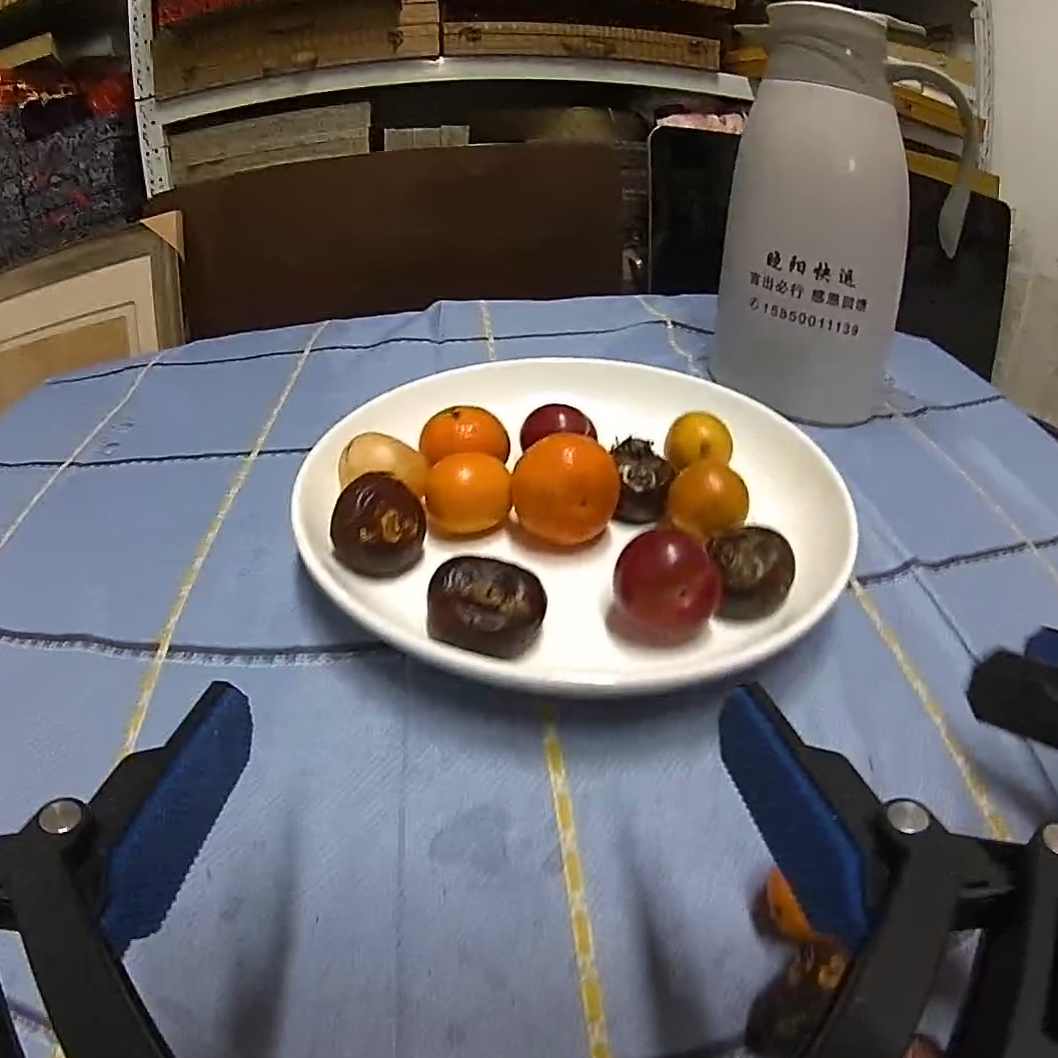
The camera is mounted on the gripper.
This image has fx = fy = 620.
(1) Scanning the picture left to right like English text, which would you reach first, the big orange located at (x=568, y=480) or the dark chestnut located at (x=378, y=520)?
Solution: The dark chestnut
(2) If I poke the left side of the big orange located at (x=568, y=480), as seen in the image, does it move closer to the dark chestnut?
Solution: No
(3) To drag a selection box from the center of the tall white thermos jug to the center of the dark chestnut in top-origin pixel coordinates, would the y displacement be positive or negative?
Solution: Positive
(4) Counting pixel rows from the top of the image, which of the big orange located at (x=568, y=480) or the tall white thermos jug has the lower row index?
Solution: The tall white thermos jug
